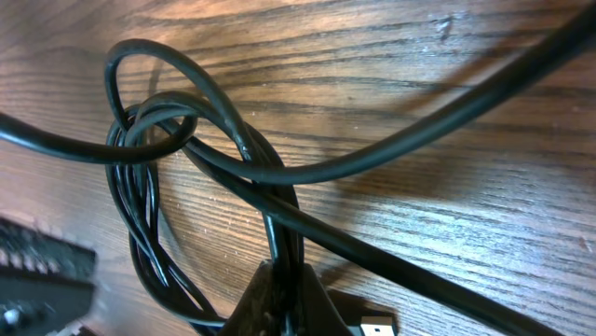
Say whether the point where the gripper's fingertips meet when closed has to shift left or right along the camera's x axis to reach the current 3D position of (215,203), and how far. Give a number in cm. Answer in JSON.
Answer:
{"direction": "left", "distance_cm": 4.0}

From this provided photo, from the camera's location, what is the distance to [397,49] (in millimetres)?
82

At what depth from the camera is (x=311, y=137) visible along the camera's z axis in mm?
108

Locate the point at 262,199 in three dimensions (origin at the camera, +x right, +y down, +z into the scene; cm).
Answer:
(-1.0, 1.0, 9.0)

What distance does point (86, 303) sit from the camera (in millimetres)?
127

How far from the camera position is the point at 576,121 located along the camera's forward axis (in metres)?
0.069

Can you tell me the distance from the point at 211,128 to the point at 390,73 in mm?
79

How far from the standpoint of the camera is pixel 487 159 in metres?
0.081

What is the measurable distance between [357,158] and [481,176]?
0.115 feet

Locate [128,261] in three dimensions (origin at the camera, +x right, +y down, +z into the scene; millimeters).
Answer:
(-138, 78, 247)

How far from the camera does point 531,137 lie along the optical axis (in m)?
0.074

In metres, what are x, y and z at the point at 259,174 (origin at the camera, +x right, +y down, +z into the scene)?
(-0.011, 0.002, 0.090)

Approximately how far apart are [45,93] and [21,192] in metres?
0.198

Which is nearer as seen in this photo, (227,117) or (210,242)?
(227,117)

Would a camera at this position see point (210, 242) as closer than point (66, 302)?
No

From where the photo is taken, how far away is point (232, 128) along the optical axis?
9.4 cm

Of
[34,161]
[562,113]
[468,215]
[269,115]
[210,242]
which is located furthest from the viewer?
[34,161]

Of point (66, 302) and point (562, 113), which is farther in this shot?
point (66, 302)

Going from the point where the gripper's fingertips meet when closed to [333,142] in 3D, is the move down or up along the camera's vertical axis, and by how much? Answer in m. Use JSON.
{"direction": "up", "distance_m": 0.043}

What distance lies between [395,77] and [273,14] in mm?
44

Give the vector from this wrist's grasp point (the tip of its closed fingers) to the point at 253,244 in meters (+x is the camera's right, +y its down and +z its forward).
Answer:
(-0.020, 0.004, 0.055)

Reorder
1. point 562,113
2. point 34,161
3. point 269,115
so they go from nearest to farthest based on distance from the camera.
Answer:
point 562,113
point 269,115
point 34,161

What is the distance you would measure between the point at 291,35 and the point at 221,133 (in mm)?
53

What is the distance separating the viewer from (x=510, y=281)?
0.092 m

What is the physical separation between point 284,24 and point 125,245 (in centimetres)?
22.1

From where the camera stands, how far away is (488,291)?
97mm

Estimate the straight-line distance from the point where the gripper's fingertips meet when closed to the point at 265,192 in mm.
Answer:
28
